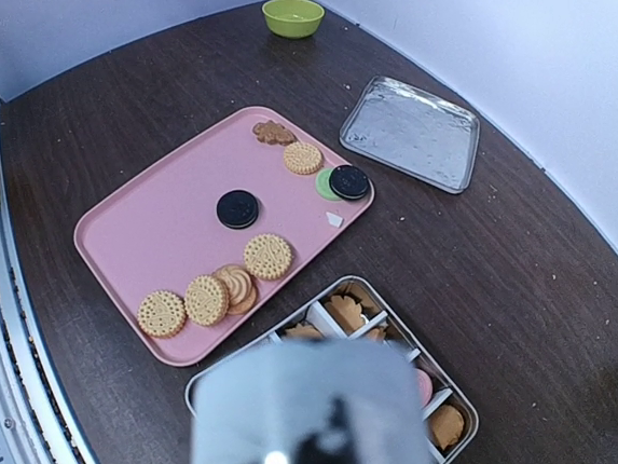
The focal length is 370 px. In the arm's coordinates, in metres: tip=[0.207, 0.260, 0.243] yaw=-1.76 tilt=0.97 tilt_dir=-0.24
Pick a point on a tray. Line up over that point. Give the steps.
Tray: pixel (155, 235)
Going straight down, the gripper lands at: (276, 445)
Offset right in the image ~ -0.132 m
Offset up in the image ~ 0.210 m
Image right, in the arm's axes = (cos(yaw), sin(yaw)) = (cos(-1.76), sin(-1.76)) = (-0.188, -0.982)
Image up, in the arm's axes = (-sin(yaw), cos(yaw)) = (0.982, -0.188)
Move = offset right * image right + offset up * image up = -0.132 * (-0.188, -0.982) + 0.210 * (0.982, -0.188) = (0.231, 0.090) m
New position = tip + move = (0.207, 0.260) + (0.231, 0.090) = (0.438, 0.350) m
Length of the move = sqrt(0.231**2 + 0.090**2) = 0.248 m
Lined up before the move (within 0.02 m)? 0.248 >= 0.02, so no
